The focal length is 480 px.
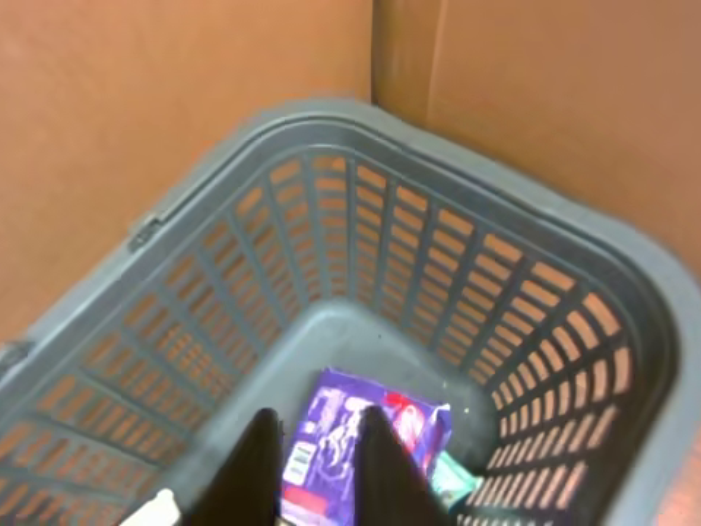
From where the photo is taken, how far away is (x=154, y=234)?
0.288m

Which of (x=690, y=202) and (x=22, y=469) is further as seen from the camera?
(x=690, y=202)

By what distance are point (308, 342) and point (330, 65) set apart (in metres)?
0.325

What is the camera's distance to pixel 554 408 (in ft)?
1.144

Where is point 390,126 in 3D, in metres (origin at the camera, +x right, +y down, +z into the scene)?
(0.026, -0.092, 0.322)

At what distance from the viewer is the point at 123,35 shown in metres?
0.330

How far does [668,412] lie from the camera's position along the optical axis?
22.3cm

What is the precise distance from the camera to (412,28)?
0.576m

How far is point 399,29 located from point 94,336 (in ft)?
1.650

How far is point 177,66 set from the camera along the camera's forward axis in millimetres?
381

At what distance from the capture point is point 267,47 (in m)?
0.460

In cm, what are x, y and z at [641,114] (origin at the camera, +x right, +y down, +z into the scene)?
(27.9, -14.3, 47.8)

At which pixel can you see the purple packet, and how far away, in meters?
[330, 446], 0.401 meters

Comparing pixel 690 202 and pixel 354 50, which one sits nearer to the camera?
pixel 690 202

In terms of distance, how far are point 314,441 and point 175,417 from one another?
125 mm

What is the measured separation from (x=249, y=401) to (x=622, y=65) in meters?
0.479

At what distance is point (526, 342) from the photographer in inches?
14.77

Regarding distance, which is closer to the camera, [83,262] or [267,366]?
[83,262]

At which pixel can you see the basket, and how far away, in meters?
[659,292], 0.253 meters
